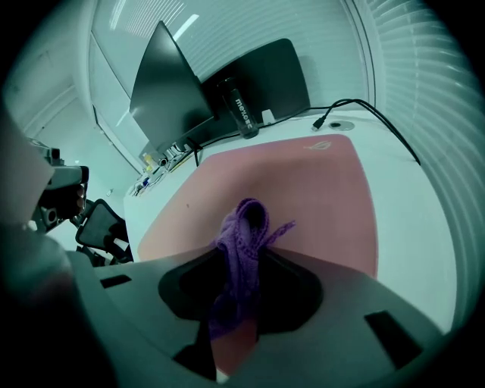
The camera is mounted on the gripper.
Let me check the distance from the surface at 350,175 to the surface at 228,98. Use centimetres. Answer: 36.3
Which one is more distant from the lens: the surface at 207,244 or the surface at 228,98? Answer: surface at 228,98
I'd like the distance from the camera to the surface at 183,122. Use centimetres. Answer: 34.3
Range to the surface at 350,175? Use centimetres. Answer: 12.8
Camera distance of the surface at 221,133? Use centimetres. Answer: 51.2
